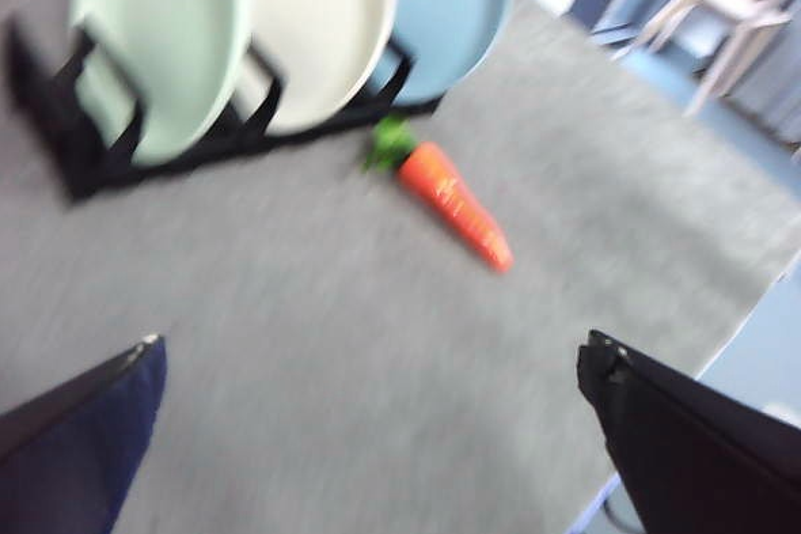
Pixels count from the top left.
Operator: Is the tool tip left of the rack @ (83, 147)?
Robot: Nope.
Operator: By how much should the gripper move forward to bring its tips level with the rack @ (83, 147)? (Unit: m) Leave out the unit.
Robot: 0.330
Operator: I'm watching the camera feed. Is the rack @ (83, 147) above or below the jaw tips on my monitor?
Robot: Above.
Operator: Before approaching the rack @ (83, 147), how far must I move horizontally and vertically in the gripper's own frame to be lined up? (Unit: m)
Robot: left by 0.214 / down by 0.031
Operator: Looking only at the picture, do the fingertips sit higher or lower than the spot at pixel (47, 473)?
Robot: Higher.
